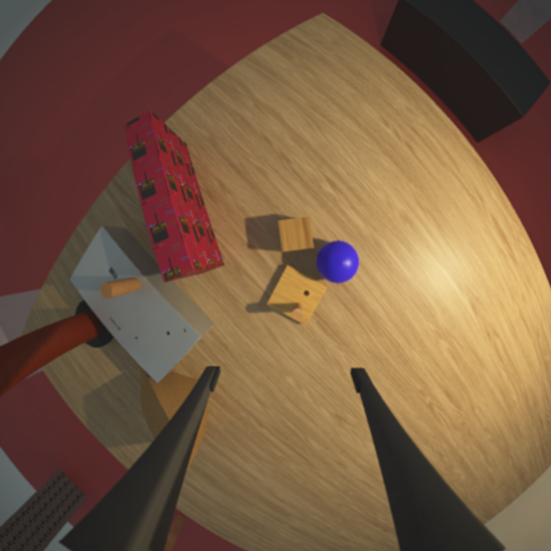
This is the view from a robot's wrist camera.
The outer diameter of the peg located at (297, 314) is 0.014 m.
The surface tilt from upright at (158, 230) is 90°.
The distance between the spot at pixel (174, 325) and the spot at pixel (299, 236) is 0.199 m.
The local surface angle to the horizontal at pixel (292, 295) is 0°.
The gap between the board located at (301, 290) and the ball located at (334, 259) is 0.012 m.
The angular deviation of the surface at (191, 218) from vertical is 0°.
